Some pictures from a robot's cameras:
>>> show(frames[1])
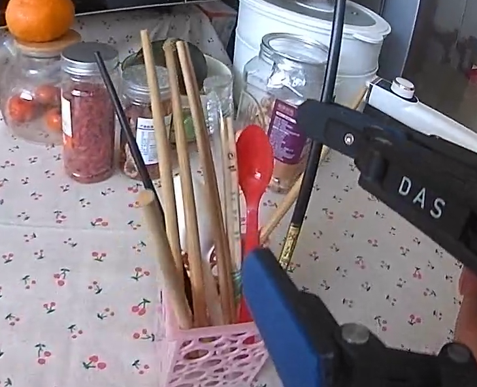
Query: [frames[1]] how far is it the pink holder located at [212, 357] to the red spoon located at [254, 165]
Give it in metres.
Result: 0.124 m.
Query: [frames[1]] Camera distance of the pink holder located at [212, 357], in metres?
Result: 0.240 m.
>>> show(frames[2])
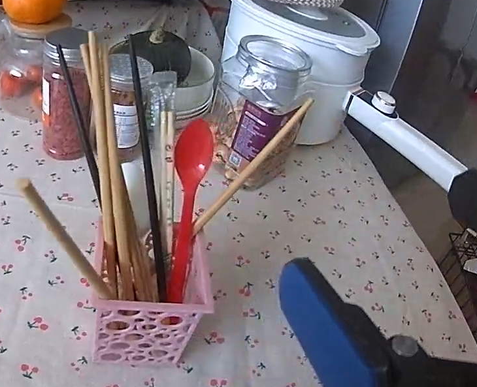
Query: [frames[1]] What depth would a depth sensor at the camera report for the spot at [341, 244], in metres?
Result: 0.434 m.
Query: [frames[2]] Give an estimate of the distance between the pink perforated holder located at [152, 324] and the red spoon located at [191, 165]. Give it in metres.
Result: 0.110 m.
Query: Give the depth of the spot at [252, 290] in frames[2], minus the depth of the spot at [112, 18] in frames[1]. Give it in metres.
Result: -0.203 m.
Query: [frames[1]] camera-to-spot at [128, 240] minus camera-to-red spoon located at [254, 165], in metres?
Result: 0.117 m.
